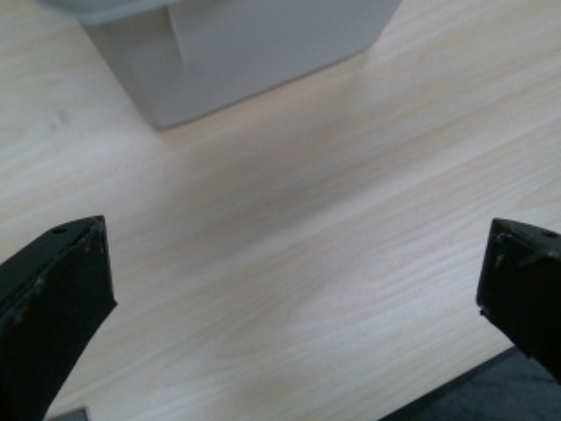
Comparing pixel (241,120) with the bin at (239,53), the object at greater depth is pixel (241,120).
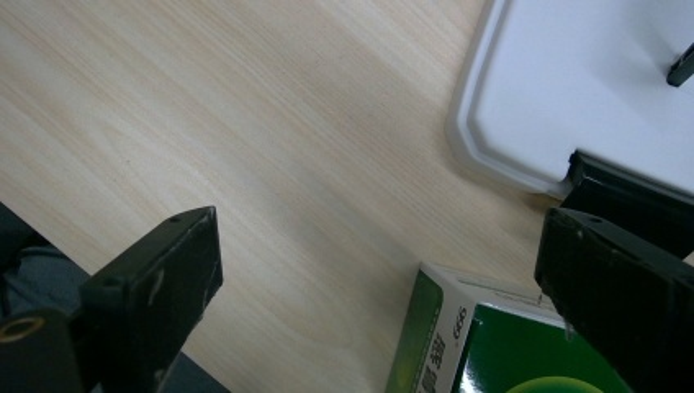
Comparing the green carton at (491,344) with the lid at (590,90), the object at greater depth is the lid.
